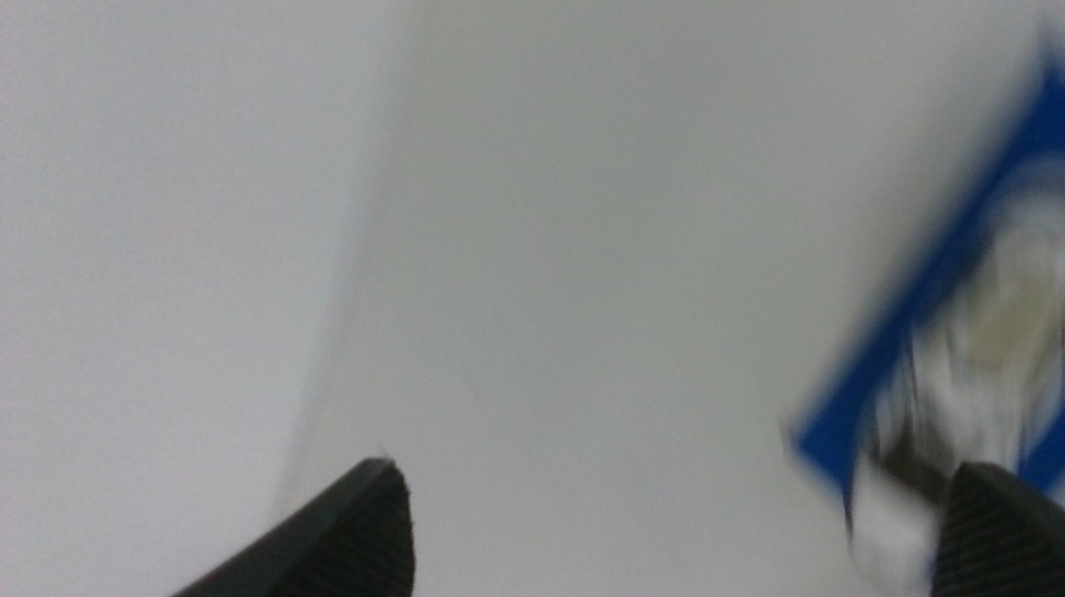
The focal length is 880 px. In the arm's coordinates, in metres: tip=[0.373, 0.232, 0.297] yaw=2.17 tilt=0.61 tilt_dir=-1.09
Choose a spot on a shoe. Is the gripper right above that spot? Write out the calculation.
Shoe: pixel (1003, 333)
Spot straight below the gripper: (1022, 245)
Offset right in the picture ≈ -0.001 m
Offset up in the picture ≈ -0.027 m
Picture right, in the arm's axes = (cos(yaw), sin(yaw)) = (cos(2.17), sin(2.17)) = (-0.564, 0.826)
Picture up, in the arm's axes = (-sin(yaw), cos(yaw)) = (-0.826, -0.564)
Move = offset right × picture right + offset up × picture up = -0.001 × (-0.564, 0.826) + (-0.027) × (-0.826, -0.564) = (0.023, 0.014) m
Goal = tip + move = (0.373, 0.232) + (0.023, 0.014) = (0.396, 0.246) m
Length of the move = √(0.023² + 0.014²) = 0.027 m
Lined up (within 0.02 m)? 0.027 ≥ 0.02, so no
